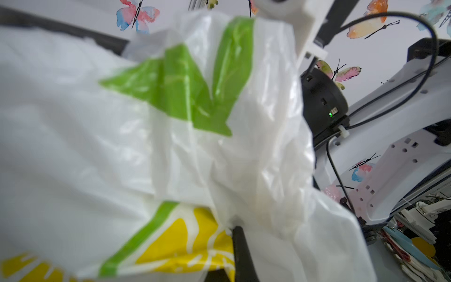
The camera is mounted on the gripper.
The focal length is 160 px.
[request] Would the gripper have to move left or right to meet the bag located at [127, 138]?
[reply] Left.
[request] From the gripper's perspective, how far above or below its aim is the bag?
[reply] 6.9cm up.
